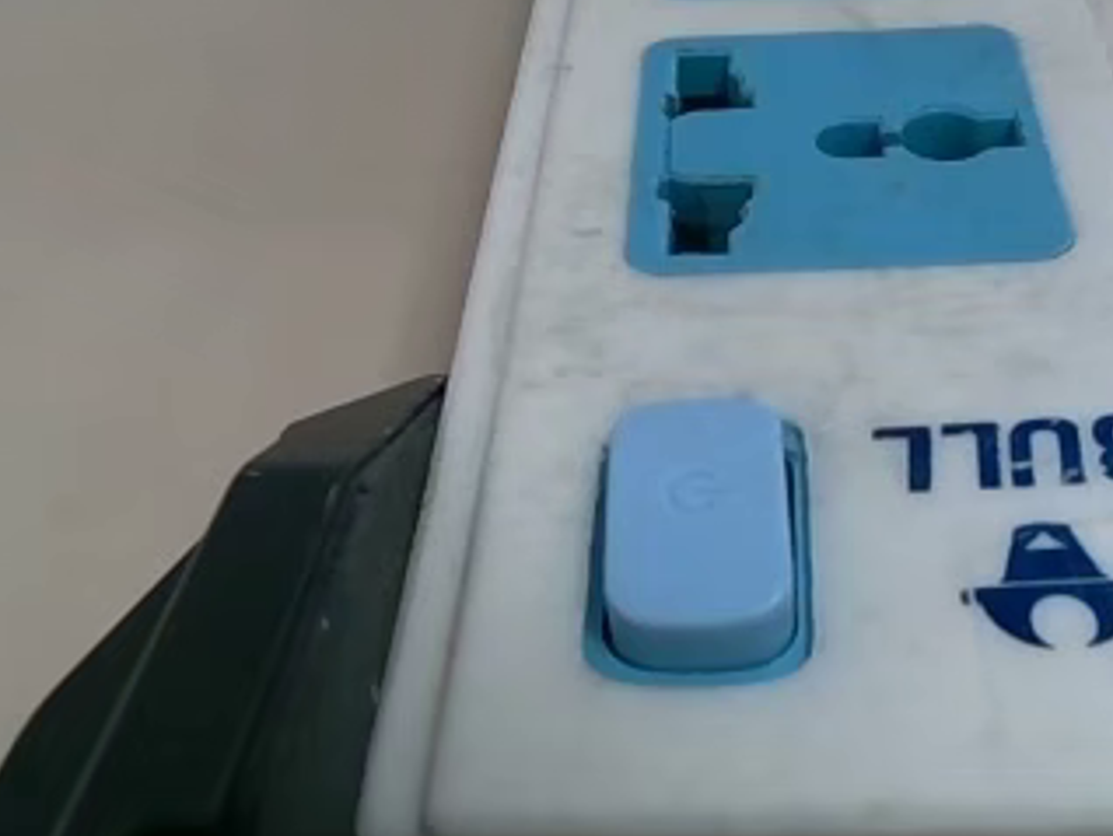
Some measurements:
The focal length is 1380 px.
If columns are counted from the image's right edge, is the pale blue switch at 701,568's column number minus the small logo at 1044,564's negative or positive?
positive
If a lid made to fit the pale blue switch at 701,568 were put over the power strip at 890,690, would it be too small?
yes
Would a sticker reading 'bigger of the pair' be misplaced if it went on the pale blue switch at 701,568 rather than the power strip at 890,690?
yes
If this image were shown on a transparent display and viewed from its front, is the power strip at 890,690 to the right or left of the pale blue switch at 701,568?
right
